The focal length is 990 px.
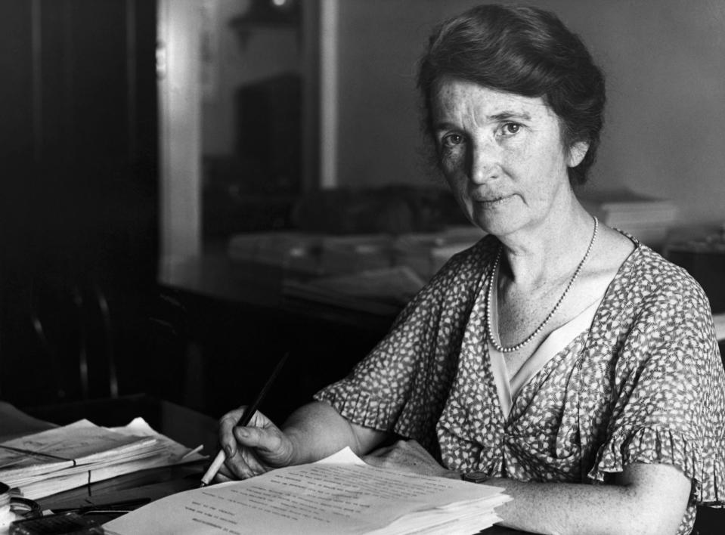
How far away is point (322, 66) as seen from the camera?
3059mm

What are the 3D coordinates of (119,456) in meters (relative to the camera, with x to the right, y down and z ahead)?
(-0.33, 0.25, 1.32)

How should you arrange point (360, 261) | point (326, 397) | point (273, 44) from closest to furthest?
point (326, 397) < point (360, 261) < point (273, 44)

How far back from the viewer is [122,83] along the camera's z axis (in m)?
3.58

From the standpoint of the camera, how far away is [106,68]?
358cm

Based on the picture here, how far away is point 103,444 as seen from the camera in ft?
4.48

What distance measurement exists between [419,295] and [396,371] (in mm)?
130

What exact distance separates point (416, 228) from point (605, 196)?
823 millimetres

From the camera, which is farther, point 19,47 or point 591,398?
point 19,47

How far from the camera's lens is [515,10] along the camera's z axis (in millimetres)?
1357

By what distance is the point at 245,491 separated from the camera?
113 cm

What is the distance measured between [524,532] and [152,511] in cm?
42

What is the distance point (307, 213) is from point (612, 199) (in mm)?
1404

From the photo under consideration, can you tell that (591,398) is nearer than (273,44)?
Yes

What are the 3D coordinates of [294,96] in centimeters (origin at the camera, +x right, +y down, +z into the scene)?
(-22, -55, 319)

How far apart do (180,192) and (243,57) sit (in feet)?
1.76

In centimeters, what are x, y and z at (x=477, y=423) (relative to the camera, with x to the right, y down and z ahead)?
(16, 22, 141)

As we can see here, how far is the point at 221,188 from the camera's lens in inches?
133

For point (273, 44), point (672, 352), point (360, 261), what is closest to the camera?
point (672, 352)

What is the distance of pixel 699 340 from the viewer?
1.21 m

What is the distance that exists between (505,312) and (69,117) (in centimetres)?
258

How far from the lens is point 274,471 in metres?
1.22

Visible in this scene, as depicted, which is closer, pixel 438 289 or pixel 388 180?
pixel 438 289
